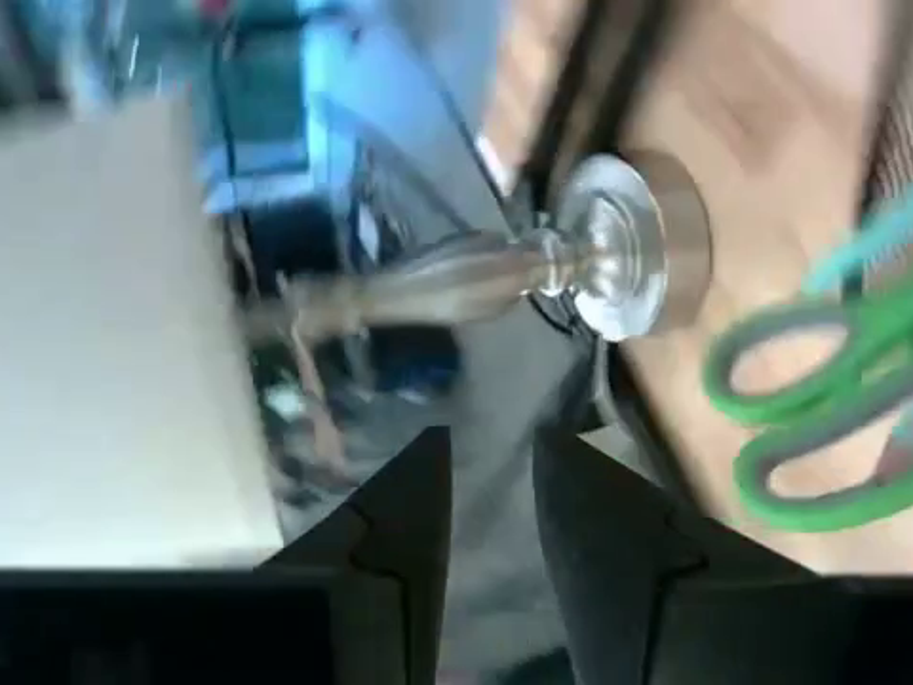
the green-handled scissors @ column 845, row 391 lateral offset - Right by 4.0 in
